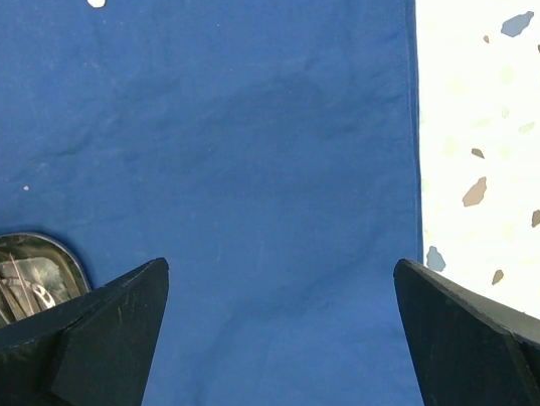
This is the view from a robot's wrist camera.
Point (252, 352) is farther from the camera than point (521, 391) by 221 millimeters.
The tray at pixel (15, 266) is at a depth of 274 millimeters.
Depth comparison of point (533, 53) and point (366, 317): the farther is point (366, 317).
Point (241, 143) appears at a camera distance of 248 millimeters.
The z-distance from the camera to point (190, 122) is 246 millimeters.
